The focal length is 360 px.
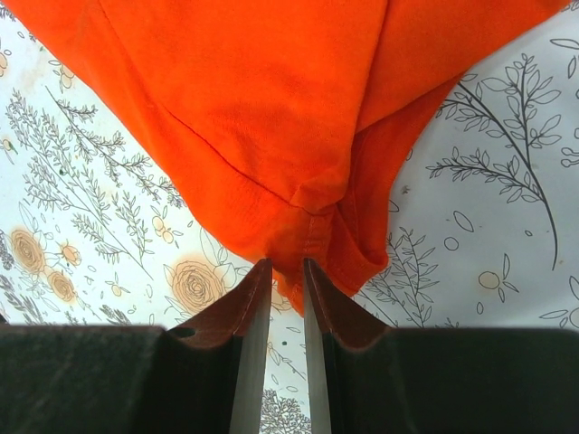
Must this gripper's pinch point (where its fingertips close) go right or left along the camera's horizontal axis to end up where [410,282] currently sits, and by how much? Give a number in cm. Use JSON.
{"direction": "right", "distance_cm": 5.8}

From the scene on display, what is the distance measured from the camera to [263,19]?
141 mm

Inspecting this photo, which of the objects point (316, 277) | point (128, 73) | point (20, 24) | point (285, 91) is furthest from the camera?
point (20, 24)

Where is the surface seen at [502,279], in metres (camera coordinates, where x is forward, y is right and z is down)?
(0.151, 0.091, 0.025)

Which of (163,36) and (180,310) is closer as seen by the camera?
(163,36)

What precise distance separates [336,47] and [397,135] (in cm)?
4.2

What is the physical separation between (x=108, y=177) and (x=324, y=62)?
161mm

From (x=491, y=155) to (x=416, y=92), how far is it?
0.039m

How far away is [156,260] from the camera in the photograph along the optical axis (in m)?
0.232

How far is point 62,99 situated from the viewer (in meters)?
0.219

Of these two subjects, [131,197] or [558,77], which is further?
[131,197]

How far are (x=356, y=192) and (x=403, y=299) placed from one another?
59 millimetres

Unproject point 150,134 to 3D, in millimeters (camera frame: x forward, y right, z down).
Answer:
(167, -65, -41)

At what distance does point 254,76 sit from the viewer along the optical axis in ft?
0.479

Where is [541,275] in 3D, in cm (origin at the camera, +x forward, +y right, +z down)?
(14.4, 10.3, 2.2)

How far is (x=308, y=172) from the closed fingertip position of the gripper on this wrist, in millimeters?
41

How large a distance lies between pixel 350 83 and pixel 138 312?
21.7cm

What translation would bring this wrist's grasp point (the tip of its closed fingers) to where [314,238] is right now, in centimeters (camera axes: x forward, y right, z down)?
(0.4, 1.2, -1.2)

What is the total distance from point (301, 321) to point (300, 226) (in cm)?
7.4

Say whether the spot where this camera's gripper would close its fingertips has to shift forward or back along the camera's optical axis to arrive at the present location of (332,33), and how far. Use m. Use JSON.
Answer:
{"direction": "back", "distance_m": 0.019}

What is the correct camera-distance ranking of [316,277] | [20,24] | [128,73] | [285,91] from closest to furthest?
1. [316,277]
2. [285,91]
3. [128,73]
4. [20,24]

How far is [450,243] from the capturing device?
155mm

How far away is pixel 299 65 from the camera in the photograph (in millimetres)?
138

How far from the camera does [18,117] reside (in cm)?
24.1

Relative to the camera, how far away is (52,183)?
0.249 m

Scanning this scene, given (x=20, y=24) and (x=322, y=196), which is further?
(x=20, y=24)

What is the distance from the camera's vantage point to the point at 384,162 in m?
0.149
